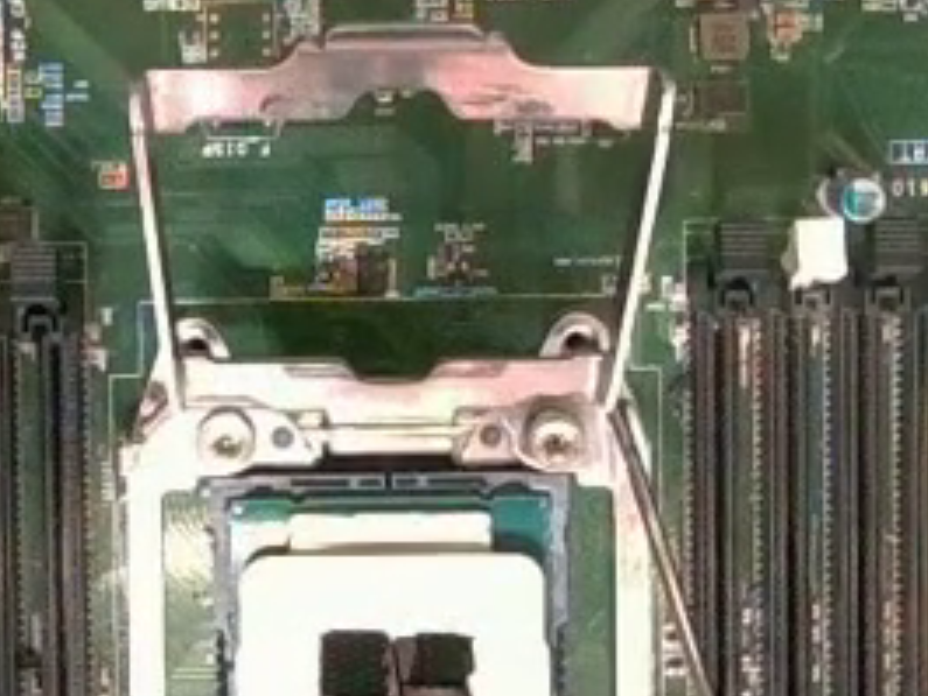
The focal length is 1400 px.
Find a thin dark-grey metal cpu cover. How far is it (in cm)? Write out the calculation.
Position in the image: (397, 82)
Edge pixels: (135, 418), (621, 396)
Apparent size = √((621 - 135)² + (418 - 396)²) = 486 px
Actual size ≈ 6.9 cm
Distance from the camera = focal length · actual size / apparent size = 1400 · 6.9 / 486 = 19.9 cm
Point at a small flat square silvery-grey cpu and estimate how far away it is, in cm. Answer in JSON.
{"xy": [264, 645], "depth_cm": 19.4}
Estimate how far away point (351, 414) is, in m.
0.19
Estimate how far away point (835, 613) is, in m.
0.20
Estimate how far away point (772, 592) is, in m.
0.20
